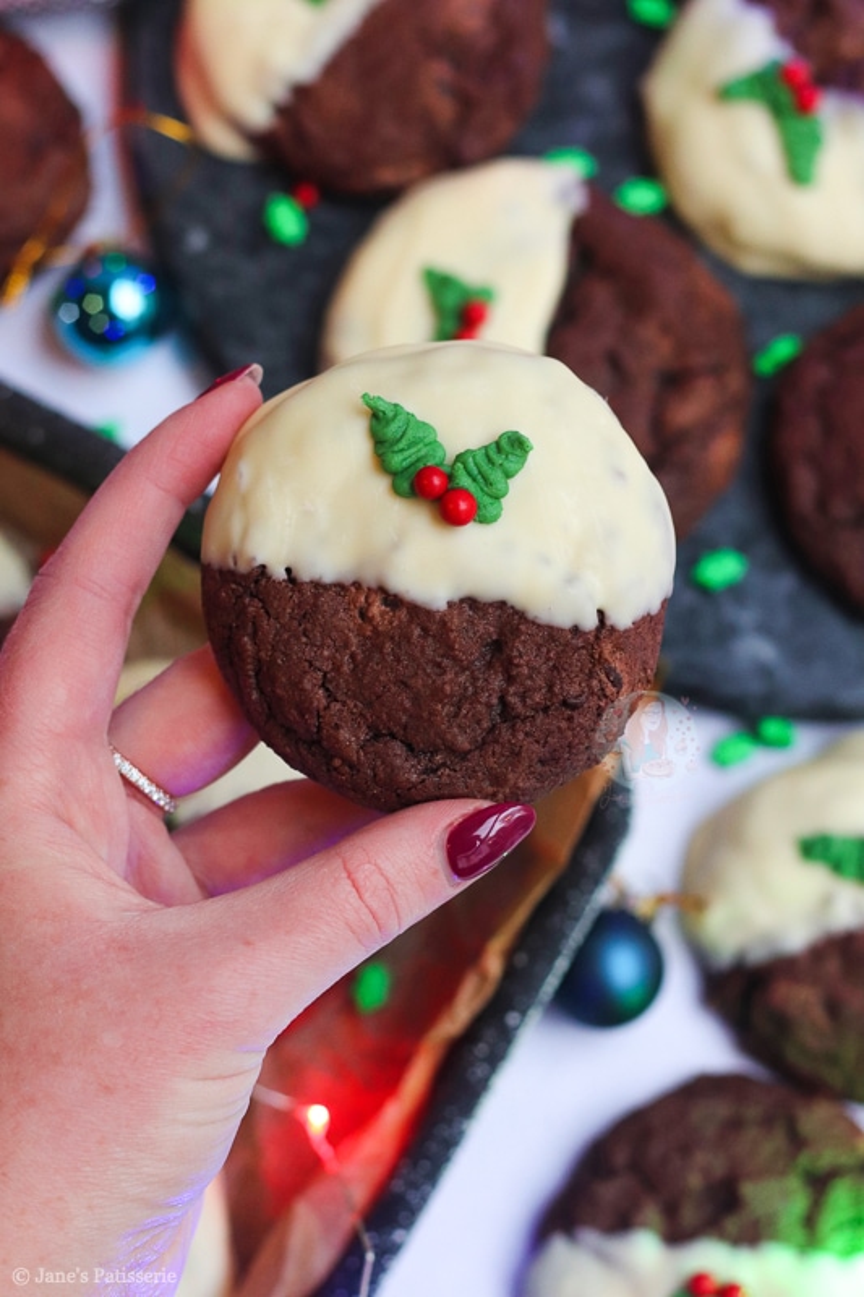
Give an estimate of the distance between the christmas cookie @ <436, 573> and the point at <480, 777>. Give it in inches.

1.4 in

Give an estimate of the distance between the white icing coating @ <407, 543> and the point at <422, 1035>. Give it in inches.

6.6 in

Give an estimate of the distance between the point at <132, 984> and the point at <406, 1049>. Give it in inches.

6.1 in

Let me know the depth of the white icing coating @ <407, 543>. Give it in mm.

290 mm

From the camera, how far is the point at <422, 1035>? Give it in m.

0.421 m

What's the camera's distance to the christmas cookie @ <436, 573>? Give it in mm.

290 mm

